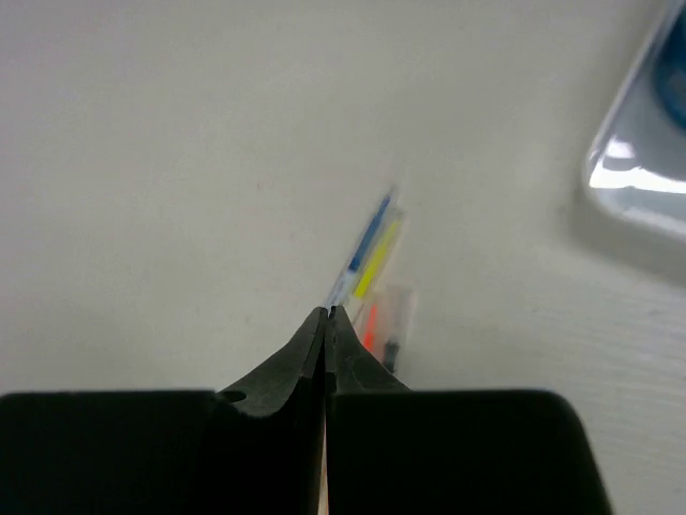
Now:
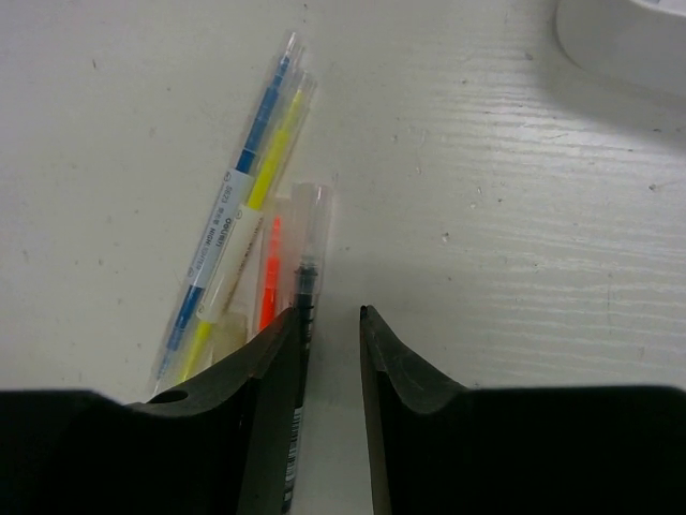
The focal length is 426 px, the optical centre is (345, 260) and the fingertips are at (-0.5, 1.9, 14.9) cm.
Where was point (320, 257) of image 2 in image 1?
[402, 337]
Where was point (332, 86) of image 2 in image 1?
[418, 218]
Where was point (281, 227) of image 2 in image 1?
[376, 313]
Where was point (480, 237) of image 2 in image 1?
[519, 335]
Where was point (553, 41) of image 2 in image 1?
[579, 200]
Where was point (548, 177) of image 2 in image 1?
[571, 298]
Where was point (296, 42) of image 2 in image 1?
[395, 188]
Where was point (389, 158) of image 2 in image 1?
[456, 271]
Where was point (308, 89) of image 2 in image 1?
[401, 220]
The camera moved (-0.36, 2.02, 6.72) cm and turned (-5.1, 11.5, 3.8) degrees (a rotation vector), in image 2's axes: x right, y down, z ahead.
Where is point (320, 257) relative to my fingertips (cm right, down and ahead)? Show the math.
Same point in image 1: (402, 337)
Lens distortion: small
With the camera's turn undone = (402, 337) rotated by (5.1, -11.5, -3.8) degrees = (320, 297)
Disparity in y = 297 - 257 = 40 px
Pixels from centre = 297 - 260 = 37 px
Depth = (focal length · move down - pixels from centre · move ahead) / disparity = (426 · 2.02 - 37 · 6.72) / 40 = (860.52 - 248.64) / 40 = 611.88 / 40 = 15.3 cm
Right of the camera = (x - centre x) · depth / focal length = (320 - 345) · 15.3 / 426 = -0.9 cm
Down from the camera = (y - centre y) · depth / focal length = (257 - 260) · 15.3 / 426 = -0.1 cm
Offset = (right, down, depth) - fingertips = (-0.9, -0.1, 15.3) - (-0.5, 1.9, 14.9) = (-0.4, -2.0, 0.4) cm
Would the fingertips close on that exact spot? no
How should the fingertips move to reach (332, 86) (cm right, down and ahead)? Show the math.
Same point in image 1: (418, 218)
Lens distortion: small
With the camera's turn undone = (418, 218) rotated by (5.1, -11.5, -3.8) degrees = (328, 178)
Disparity in y = 178 - 86 = 92 px
Pixels from centre = 178 - 260 = -82 px
Depth = (focal length · move down - pixels from centre · move ahead) / disparity = (426 · 2.02 - (-82) · 6.72) / 92 = (860.52 - (-551.04)) / 92 = 1411.56 / 92 = 15.3 cm
Right of the camera = (x - centre x) · depth / focal length = (332 - 345) · 15.3 / 426 = -0.5 cm
Down from the camera = (y - centre y) · depth / focal length = (86 - 260) · 15.3 / 426 = -6.2 cm
Offset = (right, down, depth) - fingertips = (-0.5, -6.2, 15.3) - (-0.5, 1.9, 14.9) = (0.0, -8.1, 0.4) cm
Would the fingertips close on that exact spot? no
